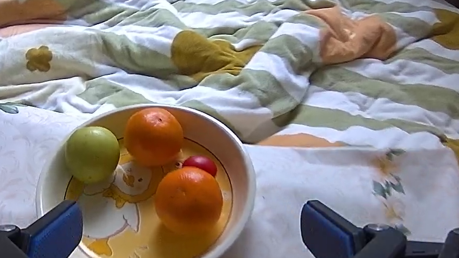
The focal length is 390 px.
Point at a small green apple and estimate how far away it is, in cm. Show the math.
Pixel: (91, 151)
Edges: (92, 126), (92, 182)
Apparent span = 182 - 126 = 56 px
Real span ≈ 5.3 cm
Depth = focal length * real span / apparent span = 390 * 5.3 / 56 = 36.9 cm
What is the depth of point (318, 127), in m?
0.668
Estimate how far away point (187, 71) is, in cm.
78.3
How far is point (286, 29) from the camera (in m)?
0.797
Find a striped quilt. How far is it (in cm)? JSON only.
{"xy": [299, 54], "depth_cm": 75.6}
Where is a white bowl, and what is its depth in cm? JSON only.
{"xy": [208, 132], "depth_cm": 39.6}
